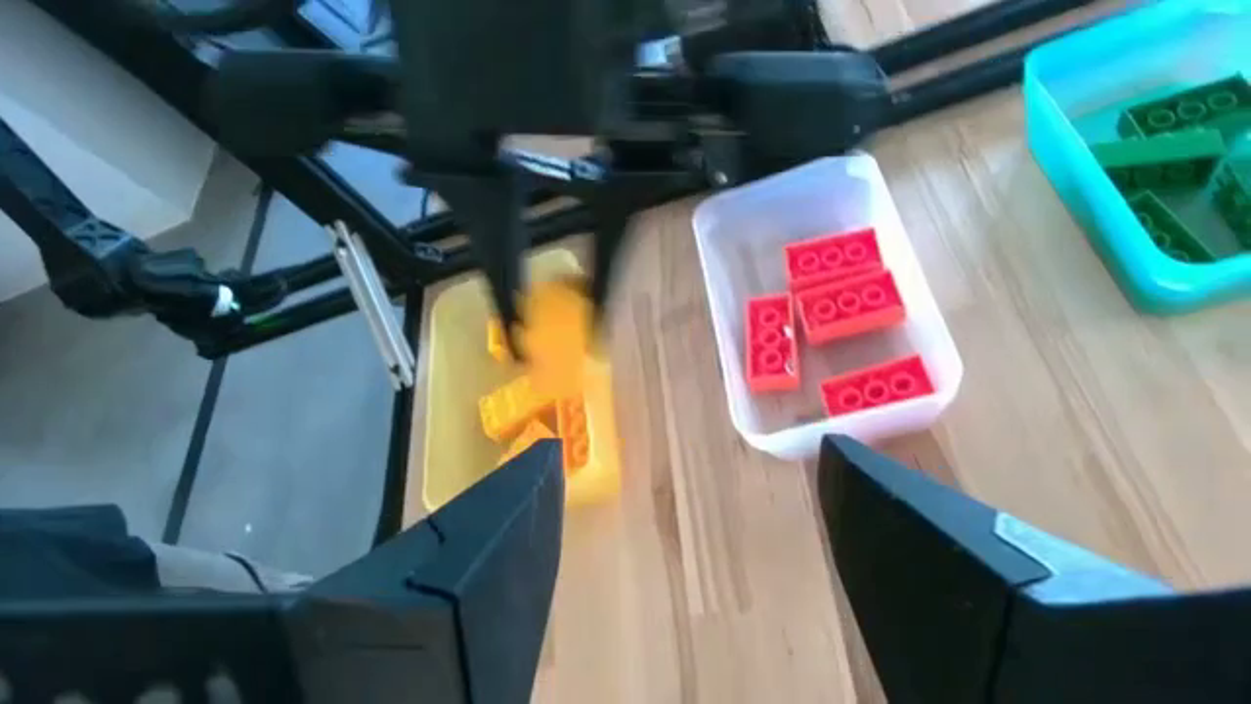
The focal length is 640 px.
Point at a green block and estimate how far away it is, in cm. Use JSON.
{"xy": [1165, 163], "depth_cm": 38.0}
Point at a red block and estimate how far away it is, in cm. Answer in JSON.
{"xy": [884, 384], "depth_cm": 37.9}
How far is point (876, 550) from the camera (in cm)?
8.4
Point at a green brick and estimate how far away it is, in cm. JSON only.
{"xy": [1208, 104], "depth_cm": 38.9}
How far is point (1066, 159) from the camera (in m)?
0.391
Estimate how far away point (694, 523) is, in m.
0.416
